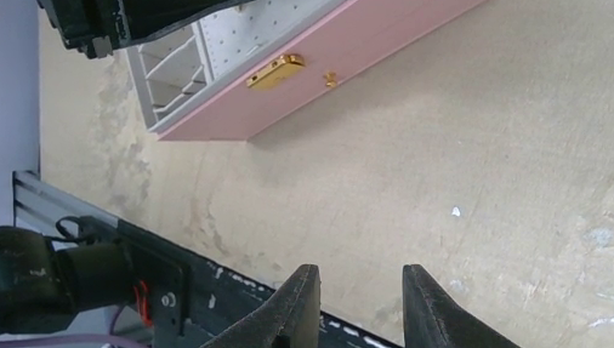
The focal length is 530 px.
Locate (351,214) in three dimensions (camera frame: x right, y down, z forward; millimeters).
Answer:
(31, 28, 358)

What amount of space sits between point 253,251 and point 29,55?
48.1 centimetres

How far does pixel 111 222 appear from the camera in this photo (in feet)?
1.920

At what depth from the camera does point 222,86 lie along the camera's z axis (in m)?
0.317

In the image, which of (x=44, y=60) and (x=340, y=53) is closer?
(x=340, y=53)

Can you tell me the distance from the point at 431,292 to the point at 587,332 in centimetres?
18.9

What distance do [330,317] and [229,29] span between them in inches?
7.99

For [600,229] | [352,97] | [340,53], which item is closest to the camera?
[600,229]

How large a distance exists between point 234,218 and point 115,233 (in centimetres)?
18.7

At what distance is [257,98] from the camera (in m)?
0.342

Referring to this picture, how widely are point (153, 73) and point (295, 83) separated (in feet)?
0.338

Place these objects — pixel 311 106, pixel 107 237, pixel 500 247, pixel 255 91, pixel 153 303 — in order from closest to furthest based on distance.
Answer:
pixel 500 247
pixel 255 91
pixel 311 106
pixel 153 303
pixel 107 237

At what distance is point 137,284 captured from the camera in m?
0.529

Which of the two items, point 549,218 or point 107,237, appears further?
point 107,237

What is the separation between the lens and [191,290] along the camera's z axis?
19.19 inches

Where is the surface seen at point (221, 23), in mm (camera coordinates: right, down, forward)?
(-49, -87, 324)

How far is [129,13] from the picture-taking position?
0.252 metres

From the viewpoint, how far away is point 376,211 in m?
0.344

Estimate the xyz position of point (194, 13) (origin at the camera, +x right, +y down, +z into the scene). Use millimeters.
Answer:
(-54, -78, 273)

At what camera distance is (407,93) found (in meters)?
0.323

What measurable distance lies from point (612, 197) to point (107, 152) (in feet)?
1.628

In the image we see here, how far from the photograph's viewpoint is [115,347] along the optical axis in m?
0.576

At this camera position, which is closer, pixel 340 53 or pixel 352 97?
pixel 340 53
